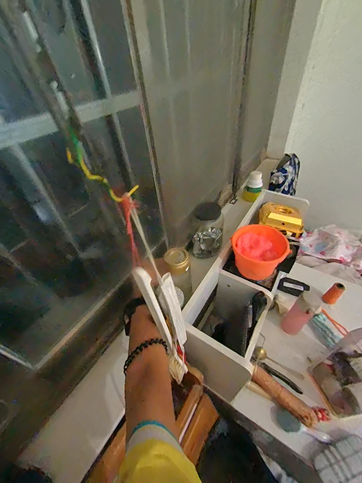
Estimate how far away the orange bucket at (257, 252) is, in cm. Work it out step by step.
Opposite edges: (232, 250), (290, 250)
True size ≈ 17.3 cm
Size in pixels = 290 - 232 = 58 px
Focal length ≈ 210 px
Depth = focal length × true size / size in pixels = 210 × 17.3 / 58 = 62.6 cm
